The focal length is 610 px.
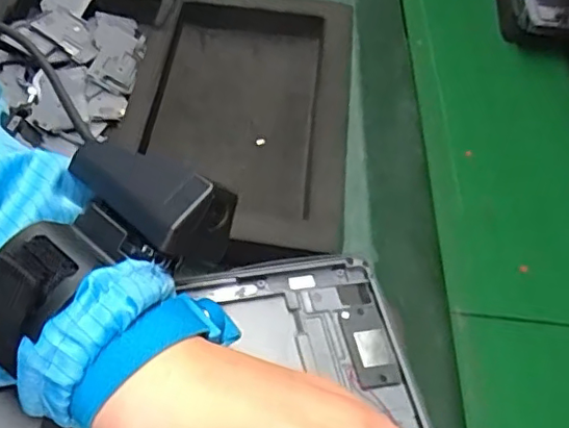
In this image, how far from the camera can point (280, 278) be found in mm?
290

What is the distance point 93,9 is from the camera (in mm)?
438

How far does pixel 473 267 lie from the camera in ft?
1.24

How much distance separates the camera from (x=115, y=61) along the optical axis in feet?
1.34

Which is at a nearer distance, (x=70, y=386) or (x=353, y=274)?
(x=70, y=386)

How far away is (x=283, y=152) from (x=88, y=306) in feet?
0.73

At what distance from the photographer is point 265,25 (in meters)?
0.46

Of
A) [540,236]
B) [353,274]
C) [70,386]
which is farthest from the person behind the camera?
[540,236]

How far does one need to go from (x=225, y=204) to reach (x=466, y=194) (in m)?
0.24

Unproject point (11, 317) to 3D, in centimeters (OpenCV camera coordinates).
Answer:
(-9.4, 3.5, 19.7)

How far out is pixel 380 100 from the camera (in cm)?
46.1

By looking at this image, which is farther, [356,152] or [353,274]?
[356,152]

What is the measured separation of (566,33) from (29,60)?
39.2 cm

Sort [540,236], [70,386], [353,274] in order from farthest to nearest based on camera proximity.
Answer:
[540,236]
[353,274]
[70,386]

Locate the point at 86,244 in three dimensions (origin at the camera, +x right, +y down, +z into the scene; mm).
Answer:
(-75, 11, 223)

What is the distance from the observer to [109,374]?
189 mm

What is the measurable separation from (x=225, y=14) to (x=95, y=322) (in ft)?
1.06

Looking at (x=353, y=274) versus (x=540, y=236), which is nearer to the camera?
(x=353, y=274)

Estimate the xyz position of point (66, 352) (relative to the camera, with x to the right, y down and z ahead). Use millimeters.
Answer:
(-70, 44, 186)

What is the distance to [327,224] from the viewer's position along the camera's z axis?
341 mm

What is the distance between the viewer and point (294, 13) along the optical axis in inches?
17.86

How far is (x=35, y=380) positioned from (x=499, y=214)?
0.31 metres

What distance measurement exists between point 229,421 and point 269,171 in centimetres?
22.1
